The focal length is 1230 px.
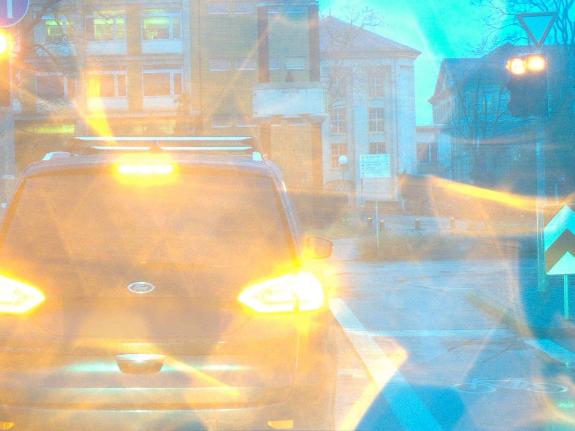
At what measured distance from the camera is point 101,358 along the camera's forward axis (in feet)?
18.0

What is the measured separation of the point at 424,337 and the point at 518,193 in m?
1.86

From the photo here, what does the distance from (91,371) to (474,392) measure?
8467 millimetres

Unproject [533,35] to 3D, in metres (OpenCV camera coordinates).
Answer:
(3.22, -2.35, 16.17)

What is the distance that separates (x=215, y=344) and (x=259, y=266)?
40 cm

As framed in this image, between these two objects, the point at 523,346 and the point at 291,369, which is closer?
the point at 291,369

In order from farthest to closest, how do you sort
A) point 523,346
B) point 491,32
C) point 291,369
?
1. point 491,32
2. point 523,346
3. point 291,369

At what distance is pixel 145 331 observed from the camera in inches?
217

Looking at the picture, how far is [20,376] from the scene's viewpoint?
5.52 metres

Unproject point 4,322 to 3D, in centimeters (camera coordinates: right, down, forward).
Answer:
(-129, 49, 561)

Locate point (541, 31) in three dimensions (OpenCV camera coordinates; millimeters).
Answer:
(3353, -2418, 16276)

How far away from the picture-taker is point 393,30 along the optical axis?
1645 cm

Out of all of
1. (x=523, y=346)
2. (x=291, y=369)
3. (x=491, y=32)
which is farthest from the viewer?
(x=491, y=32)

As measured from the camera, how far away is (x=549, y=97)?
13221 millimetres

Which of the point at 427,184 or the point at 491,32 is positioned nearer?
the point at 427,184

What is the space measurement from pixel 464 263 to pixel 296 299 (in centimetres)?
806

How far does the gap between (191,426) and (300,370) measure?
551 mm

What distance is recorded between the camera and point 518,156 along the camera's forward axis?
13.4 metres

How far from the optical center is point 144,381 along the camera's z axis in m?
5.47

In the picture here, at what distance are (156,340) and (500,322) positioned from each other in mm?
8417

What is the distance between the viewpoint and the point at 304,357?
5582mm

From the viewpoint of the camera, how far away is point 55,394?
5472 mm

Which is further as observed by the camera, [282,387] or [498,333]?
[498,333]
